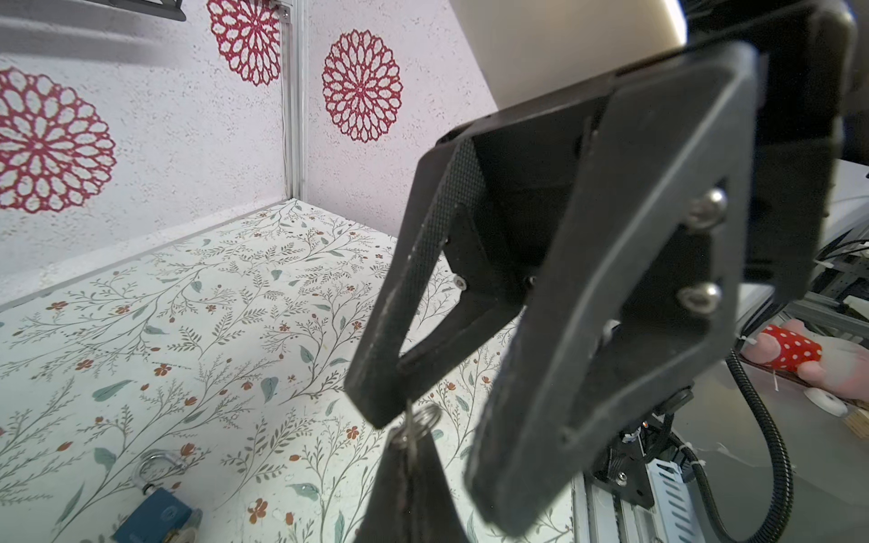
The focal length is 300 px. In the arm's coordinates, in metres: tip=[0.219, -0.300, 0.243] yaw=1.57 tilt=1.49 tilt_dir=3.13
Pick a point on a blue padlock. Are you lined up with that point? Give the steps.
Blue padlock: pixel (161, 521)
Spot straight below the gripper: (406, 444)
Error right in the picture: about -0.161 m
Error up in the picture: about 0.058 m, ignoring height (the point only appears below the landing spot because of the viewpoint)
Picture right, in the arm's axes = (cos(yaw), sin(yaw)) = (cos(1.57), sin(1.57)) = (0.001, 1.000)
Picture up, in the arm's axes = (-sin(yaw), cos(yaw)) = (-1.000, 0.001)
Move = error right * picture right + error up * picture up = -0.161 * (0.001, 1.000) + 0.058 * (-1.000, 0.001) = (-0.058, -0.161) m
New position = tip + move = (0.219, -0.300) + (-0.058, -0.161) = (0.161, -0.461) m
Distance to move = sqrt((-0.058)^2 + (-0.161)^2) = 0.171 m
Lined up (within 0.02 m)? 0.171 >= 0.02, so no
